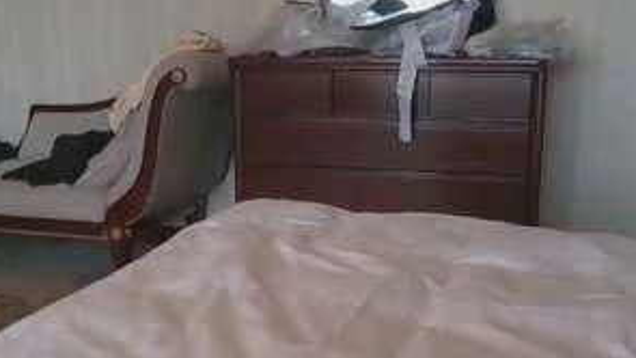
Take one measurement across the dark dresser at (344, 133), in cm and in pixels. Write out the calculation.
Physical size ≈ 113.9 cm
Opposite edges: (237, 129), (541, 142)
Size in pixels = sqrt((541 - 237)^2 + (142 - 129)^2) = 304 px
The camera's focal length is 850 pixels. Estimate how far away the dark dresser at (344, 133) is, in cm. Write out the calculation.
Distance from the camera = focal length * physical size / size in pixels = 850 * 113.9 / 304 = 318.5 cm
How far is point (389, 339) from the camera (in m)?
1.017
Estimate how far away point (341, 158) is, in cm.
318.2
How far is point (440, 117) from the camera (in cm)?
303.6
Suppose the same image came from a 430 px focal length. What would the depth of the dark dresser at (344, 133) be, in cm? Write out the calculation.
Distance from the camera = focal length * physical size / size in pixels = 430 * 113.9 / 304 = 161.1 cm
